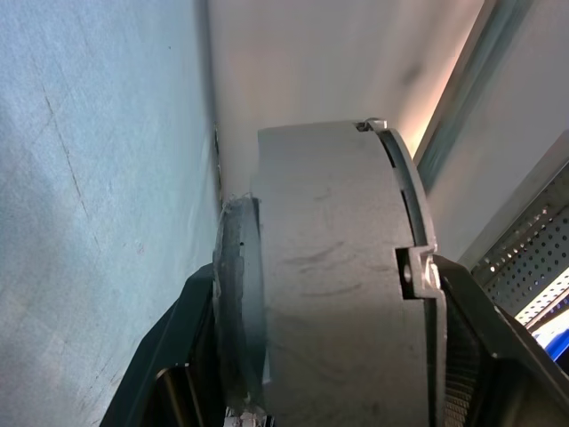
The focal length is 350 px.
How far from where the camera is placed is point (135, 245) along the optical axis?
0.953 feet

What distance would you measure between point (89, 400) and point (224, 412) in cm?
18.5

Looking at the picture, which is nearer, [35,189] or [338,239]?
[338,239]

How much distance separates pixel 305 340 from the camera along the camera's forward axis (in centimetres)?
6.6

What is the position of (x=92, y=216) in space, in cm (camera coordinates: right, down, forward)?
(-11.5, 0.0, 20.8)

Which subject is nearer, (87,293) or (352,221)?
(352,221)

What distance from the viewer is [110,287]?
0.24 meters

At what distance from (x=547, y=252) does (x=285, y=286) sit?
74.2 cm

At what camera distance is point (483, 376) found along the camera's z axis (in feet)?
0.20

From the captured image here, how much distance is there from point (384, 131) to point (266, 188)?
35 millimetres

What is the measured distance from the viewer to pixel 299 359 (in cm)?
6.6

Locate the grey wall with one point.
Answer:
(329, 67)

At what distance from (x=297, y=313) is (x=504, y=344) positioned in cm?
3.7

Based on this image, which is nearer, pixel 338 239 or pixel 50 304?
pixel 338 239

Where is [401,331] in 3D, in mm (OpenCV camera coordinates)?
(22, 22, 66)

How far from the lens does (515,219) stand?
687mm

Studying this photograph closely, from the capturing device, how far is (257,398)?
7.3cm

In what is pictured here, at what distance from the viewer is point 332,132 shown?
9.2cm
